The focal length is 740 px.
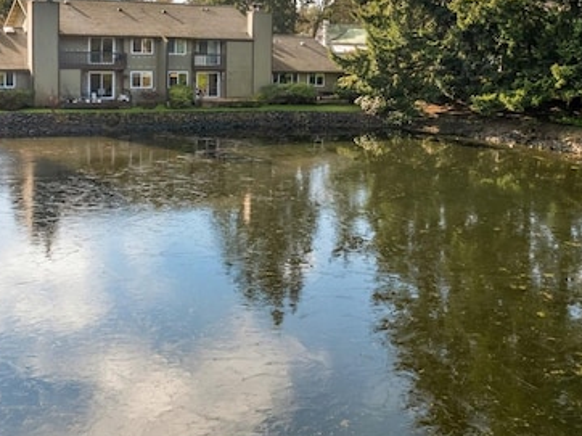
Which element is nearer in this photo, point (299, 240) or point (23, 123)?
point (299, 240)

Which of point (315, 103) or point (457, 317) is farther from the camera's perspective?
point (315, 103)

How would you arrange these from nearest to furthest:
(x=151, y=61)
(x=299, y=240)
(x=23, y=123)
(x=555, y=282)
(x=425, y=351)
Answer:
(x=425, y=351) → (x=555, y=282) → (x=299, y=240) → (x=23, y=123) → (x=151, y=61)

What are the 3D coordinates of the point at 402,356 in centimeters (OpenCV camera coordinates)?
(162, 199, 1075)

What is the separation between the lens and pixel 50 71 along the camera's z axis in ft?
144

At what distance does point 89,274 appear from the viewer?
14688mm

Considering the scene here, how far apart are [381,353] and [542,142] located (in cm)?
2756

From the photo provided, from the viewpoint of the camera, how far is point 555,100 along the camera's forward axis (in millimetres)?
38988

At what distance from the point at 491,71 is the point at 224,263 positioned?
89.4ft

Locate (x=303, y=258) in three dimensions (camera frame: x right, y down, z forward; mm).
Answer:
(272, 848, 15941)

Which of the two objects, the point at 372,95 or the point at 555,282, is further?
the point at 372,95

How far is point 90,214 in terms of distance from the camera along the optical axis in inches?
778

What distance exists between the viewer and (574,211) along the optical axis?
20.5 meters

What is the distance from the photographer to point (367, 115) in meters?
44.8

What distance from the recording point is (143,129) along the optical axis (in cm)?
3999

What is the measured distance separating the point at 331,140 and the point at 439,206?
17428mm

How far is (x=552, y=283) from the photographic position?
13953mm

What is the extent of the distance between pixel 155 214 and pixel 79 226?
2094 millimetres

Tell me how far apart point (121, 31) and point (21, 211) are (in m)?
28.2

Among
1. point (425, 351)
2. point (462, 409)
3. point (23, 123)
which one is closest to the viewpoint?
point (462, 409)

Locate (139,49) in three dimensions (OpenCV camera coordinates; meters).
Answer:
(-9.33, -10.46, 46.37)

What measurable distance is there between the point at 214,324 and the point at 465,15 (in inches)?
1196

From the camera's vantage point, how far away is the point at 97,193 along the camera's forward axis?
2255 centimetres
